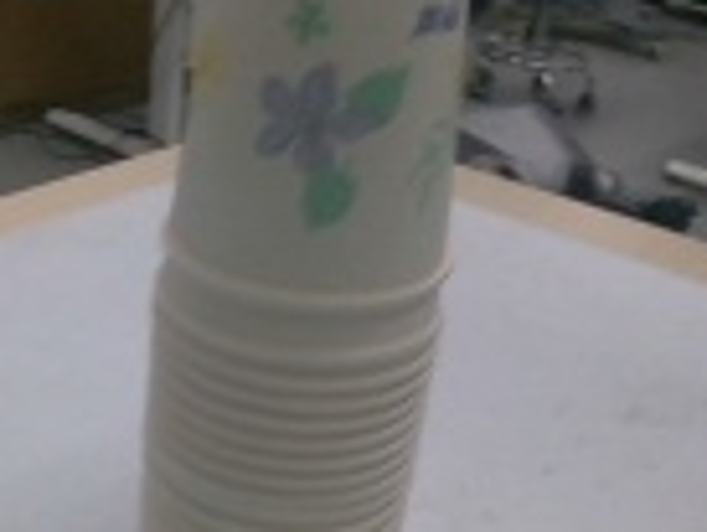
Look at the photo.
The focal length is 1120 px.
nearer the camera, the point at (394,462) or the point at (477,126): point at (394,462)
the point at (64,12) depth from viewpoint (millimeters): 2623
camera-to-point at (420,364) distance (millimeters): 269
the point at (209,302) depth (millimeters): 252
